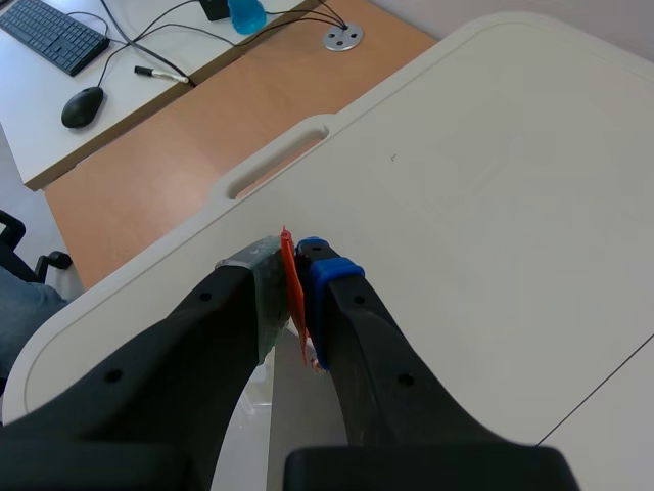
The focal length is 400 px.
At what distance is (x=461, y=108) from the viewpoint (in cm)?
33.0

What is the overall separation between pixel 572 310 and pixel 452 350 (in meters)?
0.078

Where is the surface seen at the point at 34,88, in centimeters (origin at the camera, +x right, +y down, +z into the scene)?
(-63.3, -32.8, 83.5)

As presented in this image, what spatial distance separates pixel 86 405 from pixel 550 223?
0.286 meters

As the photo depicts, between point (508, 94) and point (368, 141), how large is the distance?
122mm

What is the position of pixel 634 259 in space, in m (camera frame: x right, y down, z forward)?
(0.191, 0.010, 0.250)

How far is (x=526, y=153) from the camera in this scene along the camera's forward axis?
300 mm

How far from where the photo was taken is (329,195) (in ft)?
1.040

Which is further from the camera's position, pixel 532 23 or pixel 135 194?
pixel 135 194

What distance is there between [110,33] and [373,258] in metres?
0.916

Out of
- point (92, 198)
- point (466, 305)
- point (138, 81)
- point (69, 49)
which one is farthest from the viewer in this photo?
point (69, 49)

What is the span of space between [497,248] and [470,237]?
0.019 metres

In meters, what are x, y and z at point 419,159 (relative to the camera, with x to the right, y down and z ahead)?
(0.068, -0.067, 0.316)

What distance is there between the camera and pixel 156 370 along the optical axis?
6.6 cm

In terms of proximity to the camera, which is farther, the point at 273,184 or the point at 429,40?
the point at 429,40

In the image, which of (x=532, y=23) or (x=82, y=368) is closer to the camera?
(x=82, y=368)

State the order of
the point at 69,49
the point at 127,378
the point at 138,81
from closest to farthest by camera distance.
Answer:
1. the point at 127,378
2. the point at 138,81
3. the point at 69,49

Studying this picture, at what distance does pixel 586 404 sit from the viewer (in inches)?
8.68

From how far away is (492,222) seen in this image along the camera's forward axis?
0.922ft

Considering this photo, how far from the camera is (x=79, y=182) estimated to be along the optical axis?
690 mm

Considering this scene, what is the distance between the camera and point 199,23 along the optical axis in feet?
2.701

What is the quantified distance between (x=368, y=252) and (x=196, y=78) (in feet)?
2.092

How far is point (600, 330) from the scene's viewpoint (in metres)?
0.236
